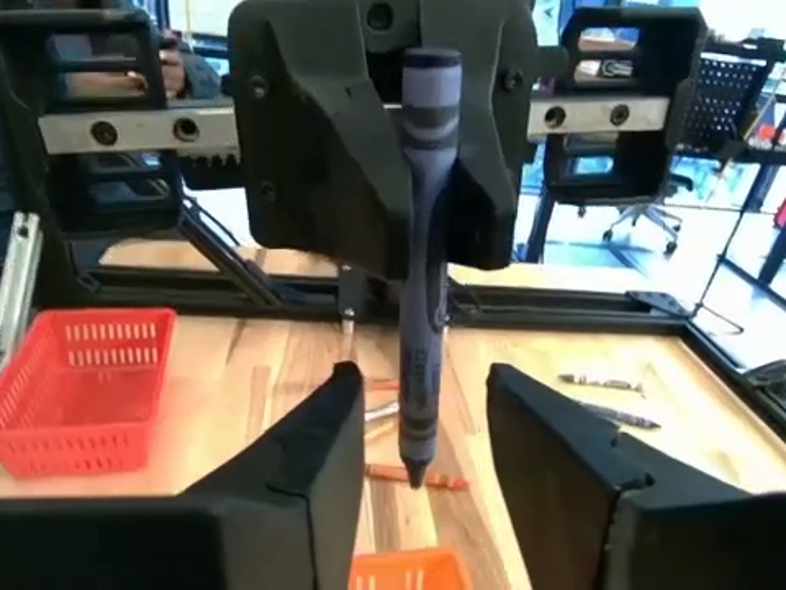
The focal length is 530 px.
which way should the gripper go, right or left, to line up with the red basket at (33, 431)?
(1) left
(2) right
1
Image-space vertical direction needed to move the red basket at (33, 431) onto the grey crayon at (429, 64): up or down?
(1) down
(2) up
2
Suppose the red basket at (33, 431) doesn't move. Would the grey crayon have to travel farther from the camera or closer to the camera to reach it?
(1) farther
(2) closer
1
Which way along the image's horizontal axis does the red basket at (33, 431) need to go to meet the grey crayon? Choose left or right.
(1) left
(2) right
2
